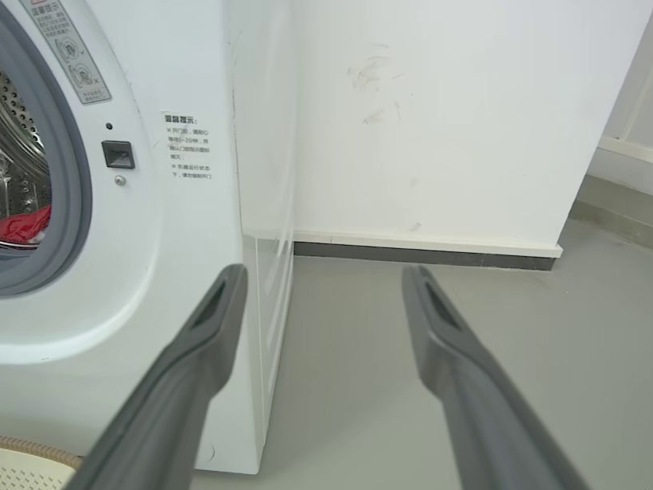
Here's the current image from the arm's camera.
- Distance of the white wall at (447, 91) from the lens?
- I'd estimate 82.9 cm.
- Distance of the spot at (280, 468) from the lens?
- I'd estimate 58.1 cm.
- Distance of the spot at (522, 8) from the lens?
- I'd estimate 74.0 cm.
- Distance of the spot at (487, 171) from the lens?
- I'd estimate 91.0 cm.
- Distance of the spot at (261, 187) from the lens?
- I'd estimate 40.8 cm.
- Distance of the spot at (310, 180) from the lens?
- I'd estimate 95.5 cm.
